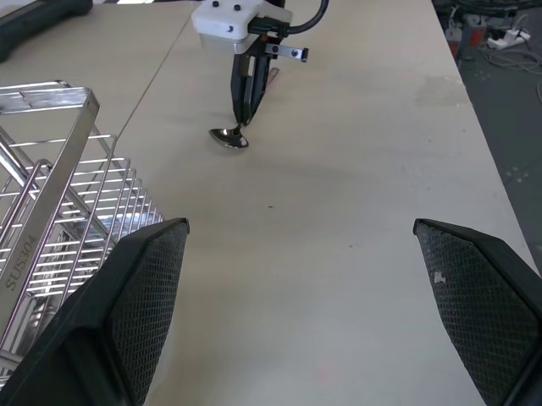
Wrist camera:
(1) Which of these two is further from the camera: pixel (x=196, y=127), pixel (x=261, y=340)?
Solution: Pixel (x=196, y=127).
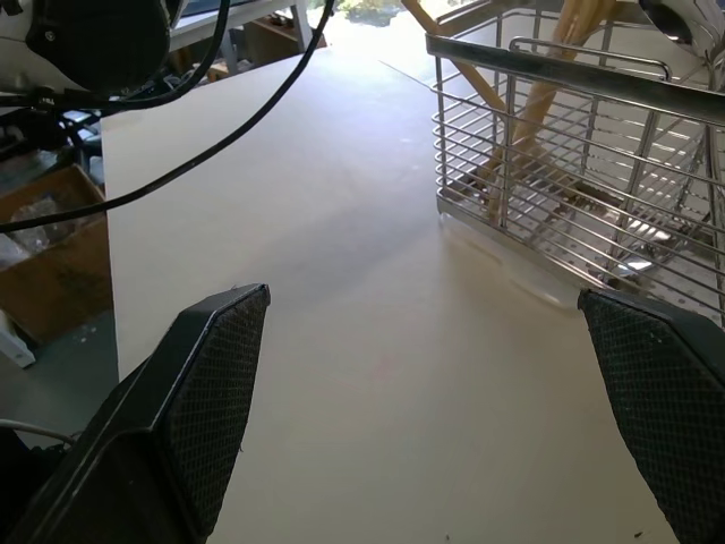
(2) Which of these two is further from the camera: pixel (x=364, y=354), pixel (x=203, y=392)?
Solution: Pixel (x=364, y=354).
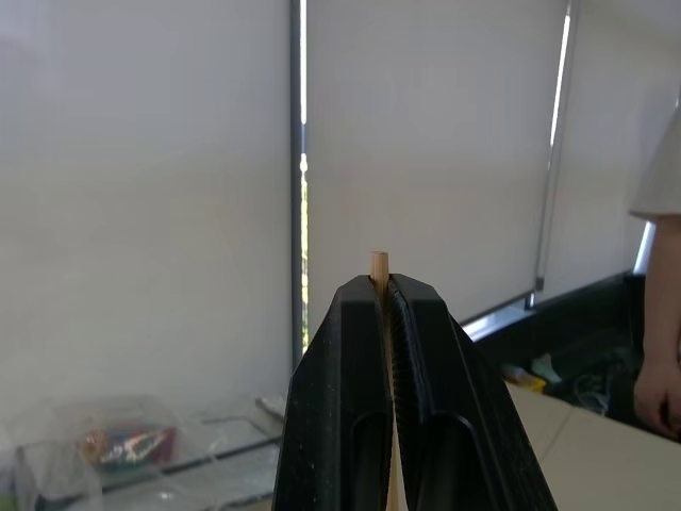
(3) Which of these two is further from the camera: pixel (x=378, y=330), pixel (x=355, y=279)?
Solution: Pixel (x=355, y=279).
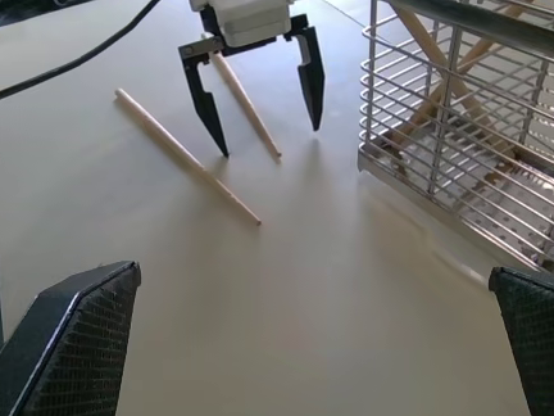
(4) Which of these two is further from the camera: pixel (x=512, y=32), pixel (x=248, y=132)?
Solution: Pixel (x=248, y=132).
